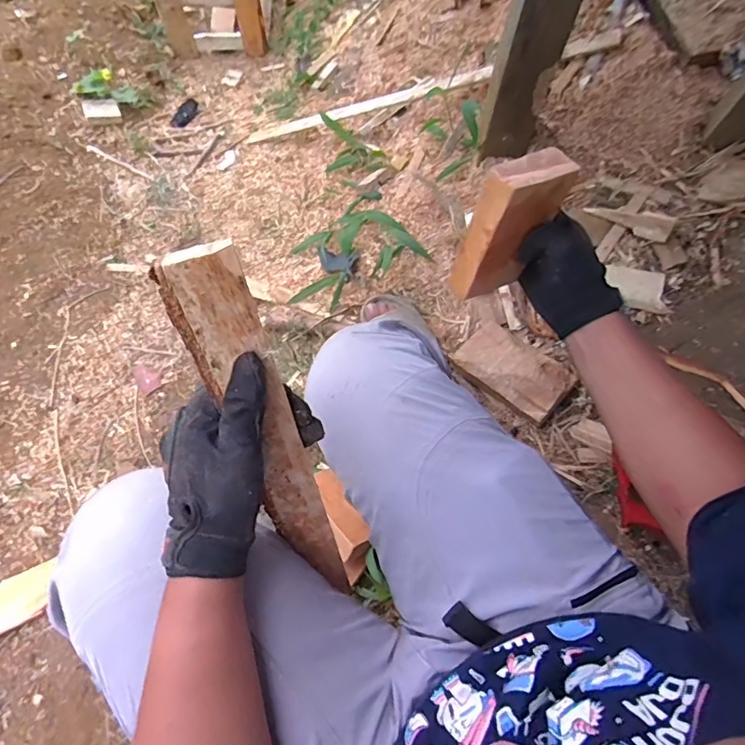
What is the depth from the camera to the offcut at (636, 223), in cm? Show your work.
Opposite edges: (583, 209), (671, 232)
True size parallel to the image plane ~ 18.1 cm
Size in the image = sqrt((671 - 583)**2 + (232 - 209)**2) = 91 px
Focal length ~ 490 px
Distance from the camera = focal length * true size / size in the image = 490 * 18.1 / 91 = 97.5 cm
